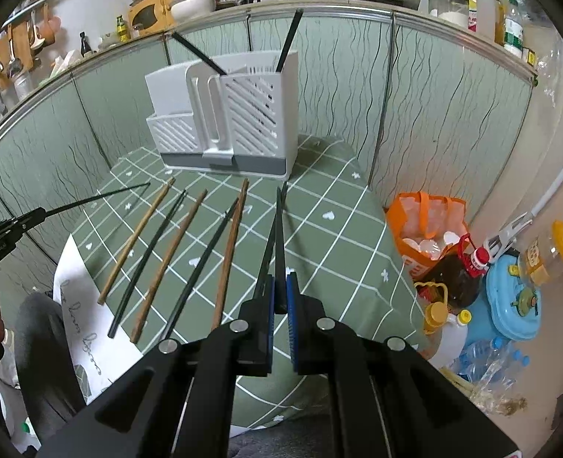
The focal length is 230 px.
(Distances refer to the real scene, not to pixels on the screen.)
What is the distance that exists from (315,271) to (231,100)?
235mm

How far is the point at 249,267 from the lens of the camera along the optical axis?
252 millimetres

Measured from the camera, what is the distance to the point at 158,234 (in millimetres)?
284

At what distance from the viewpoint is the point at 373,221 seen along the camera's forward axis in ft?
0.933

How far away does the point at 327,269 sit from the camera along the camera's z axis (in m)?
0.244

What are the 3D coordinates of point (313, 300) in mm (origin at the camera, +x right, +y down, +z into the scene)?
(15, 33, 101)

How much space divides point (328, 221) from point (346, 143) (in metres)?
0.244

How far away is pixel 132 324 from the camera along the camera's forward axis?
0.205 m

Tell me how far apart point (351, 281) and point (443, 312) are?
0.246 metres

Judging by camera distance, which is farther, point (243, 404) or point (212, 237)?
point (212, 237)

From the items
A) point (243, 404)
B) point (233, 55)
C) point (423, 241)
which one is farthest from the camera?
point (423, 241)

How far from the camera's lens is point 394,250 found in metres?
0.257

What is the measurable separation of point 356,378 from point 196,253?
0.247 m

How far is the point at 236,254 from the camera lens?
0.861 feet

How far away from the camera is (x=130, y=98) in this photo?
0.669m

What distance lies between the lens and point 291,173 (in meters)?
0.355

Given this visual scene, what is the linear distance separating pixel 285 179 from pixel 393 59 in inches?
18.92

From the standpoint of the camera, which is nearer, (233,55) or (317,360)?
(317,360)

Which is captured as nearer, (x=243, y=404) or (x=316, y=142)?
(x=243, y=404)

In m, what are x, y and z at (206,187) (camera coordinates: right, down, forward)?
(-0.119, -0.066, 0.344)

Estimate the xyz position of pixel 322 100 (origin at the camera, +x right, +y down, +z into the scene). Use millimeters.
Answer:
(132, -410, 635)

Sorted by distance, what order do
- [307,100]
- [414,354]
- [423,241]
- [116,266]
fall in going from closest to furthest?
[414,354]
[116,266]
[423,241]
[307,100]

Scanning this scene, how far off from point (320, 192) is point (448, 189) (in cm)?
57.3
